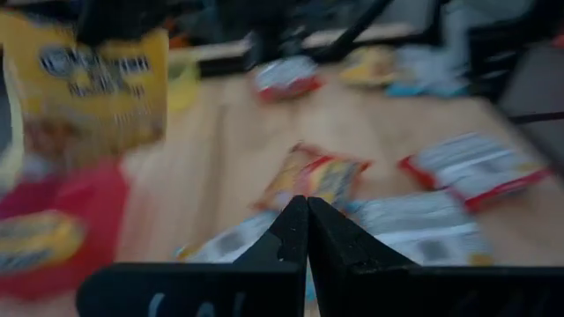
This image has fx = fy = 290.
1. Quick one: in the hand's frame, is the yellow packet at pixel 91,92 up or down from the tool line, and how far (m)? Tell me briefly.
Target offset 0.029 m up.
2. Is the yellow packet at pixel 91,92 left or right of the gripper, and by how much (m)? Tell me briefly.
0.177 m left, roughly.
3. What left-right shift would put the TCP in line with the red packet at pixel 91,207 (m)? Tell me briefly.
From here, 0.247 m left.
